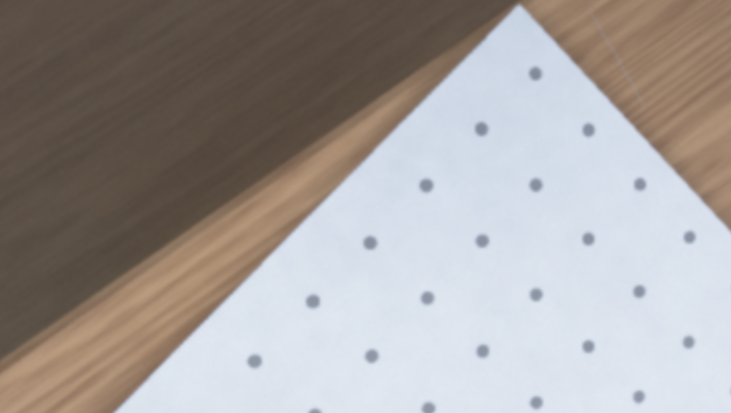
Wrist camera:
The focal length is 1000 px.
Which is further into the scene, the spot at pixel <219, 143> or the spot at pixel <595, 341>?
spot at pixel <219, 143>

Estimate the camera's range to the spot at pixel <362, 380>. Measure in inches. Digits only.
8.2

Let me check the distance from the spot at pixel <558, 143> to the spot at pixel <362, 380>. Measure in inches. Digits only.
2.6

